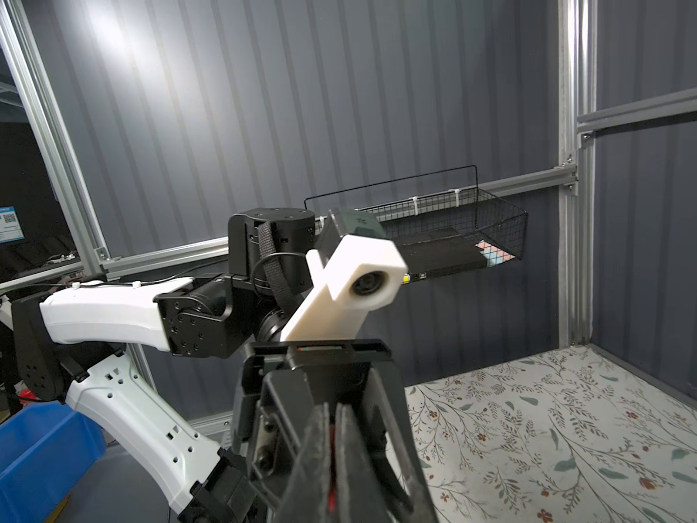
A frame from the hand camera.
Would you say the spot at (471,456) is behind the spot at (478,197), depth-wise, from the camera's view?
no

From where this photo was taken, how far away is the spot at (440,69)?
approx. 23.1 inches

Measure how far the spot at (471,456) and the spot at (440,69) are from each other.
approx. 26.0 inches

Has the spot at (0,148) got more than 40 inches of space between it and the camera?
no

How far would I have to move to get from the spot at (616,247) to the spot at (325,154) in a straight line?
approx. 24.2 inches

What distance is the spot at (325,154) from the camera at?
approx. 23.4 inches

